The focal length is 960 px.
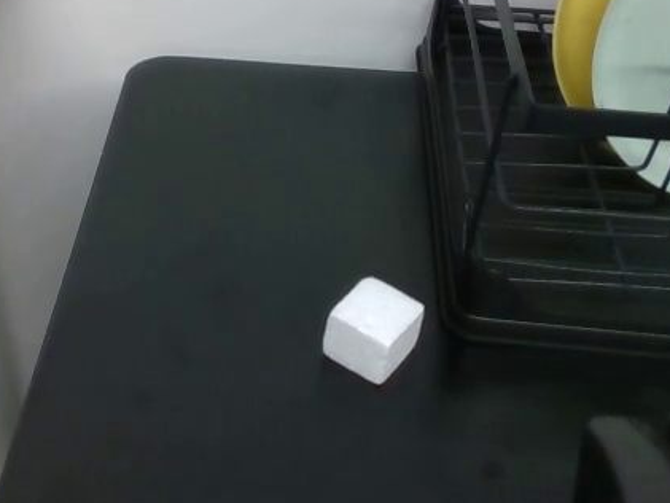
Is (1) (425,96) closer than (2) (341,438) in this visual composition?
No

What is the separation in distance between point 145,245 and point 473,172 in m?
0.195

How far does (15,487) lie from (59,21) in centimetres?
42.9

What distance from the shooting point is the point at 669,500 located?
9.2 cm

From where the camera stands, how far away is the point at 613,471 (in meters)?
0.100

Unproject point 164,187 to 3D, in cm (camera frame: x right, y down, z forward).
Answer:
(-10.3, -3.9, 57.3)

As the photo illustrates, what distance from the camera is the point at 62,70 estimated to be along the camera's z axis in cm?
74.8

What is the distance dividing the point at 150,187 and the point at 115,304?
0.105 meters

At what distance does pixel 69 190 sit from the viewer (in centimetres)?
82.3

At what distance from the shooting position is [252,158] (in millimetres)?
605

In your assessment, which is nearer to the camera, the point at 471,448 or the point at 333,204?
the point at 471,448

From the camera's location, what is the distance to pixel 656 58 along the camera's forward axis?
55.5 cm

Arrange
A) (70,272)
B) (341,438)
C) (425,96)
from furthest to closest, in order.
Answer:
1. (425,96)
2. (70,272)
3. (341,438)

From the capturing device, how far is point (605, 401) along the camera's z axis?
1.543ft

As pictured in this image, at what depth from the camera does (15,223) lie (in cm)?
84.7

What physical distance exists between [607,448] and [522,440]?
0.353m

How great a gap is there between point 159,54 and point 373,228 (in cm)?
27.9

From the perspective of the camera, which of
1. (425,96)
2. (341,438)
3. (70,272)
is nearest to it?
(341,438)

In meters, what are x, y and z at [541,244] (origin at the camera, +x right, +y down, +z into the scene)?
(0.112, -0.004, 0.531)

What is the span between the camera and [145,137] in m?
0.613

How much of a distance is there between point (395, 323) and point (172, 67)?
1.035 feet

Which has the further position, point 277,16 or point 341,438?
point 277,16

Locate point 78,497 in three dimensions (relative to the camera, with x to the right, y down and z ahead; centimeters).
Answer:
(-10.7, 10.3, 40.0)
